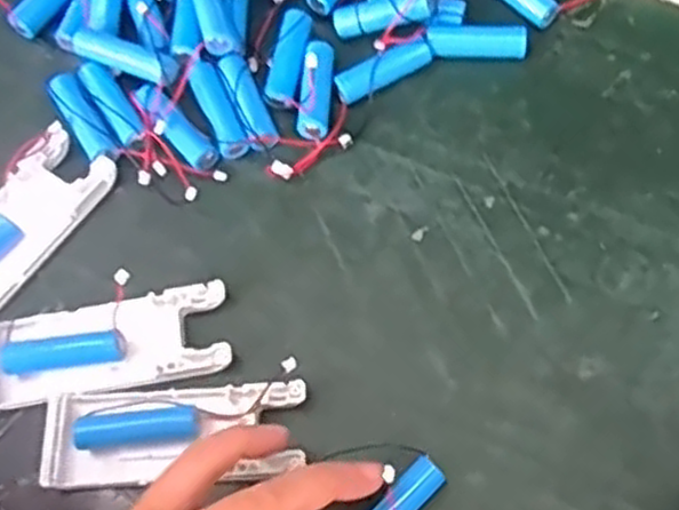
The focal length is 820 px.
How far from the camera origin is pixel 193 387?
358 millimetres

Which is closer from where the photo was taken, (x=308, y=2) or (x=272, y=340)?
(x=272, y=340)

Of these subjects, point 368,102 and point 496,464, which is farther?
point 368,102

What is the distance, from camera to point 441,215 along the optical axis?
0.383m

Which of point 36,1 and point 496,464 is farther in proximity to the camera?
point 36,1

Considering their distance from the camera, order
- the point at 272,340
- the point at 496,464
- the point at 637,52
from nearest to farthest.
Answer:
1. the point at 496,464
2. the point at 272,340
3. the point at 637,52

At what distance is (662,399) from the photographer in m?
0.334

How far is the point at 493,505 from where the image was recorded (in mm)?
326

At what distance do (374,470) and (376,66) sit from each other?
0.198m

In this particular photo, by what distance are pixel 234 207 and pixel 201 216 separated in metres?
0.016

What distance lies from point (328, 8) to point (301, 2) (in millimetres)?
16

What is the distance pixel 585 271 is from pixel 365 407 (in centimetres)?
11.8

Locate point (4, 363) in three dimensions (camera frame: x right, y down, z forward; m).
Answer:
(-0.140, 0.047, 0.363)

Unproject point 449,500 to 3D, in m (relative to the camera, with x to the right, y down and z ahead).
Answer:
(0.046, 0.102, 0.329)

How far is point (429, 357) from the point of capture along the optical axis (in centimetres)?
35.6

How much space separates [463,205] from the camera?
0.384 metres

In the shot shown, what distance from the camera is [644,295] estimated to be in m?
0.356

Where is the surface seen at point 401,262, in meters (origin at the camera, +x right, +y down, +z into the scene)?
(0.030, 0.004, 0.377)

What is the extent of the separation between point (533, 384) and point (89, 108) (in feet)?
0.812

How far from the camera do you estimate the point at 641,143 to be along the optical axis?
0.387 m

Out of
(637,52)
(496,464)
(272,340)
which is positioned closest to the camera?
(496,464)

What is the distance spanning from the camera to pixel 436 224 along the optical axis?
38.2cm
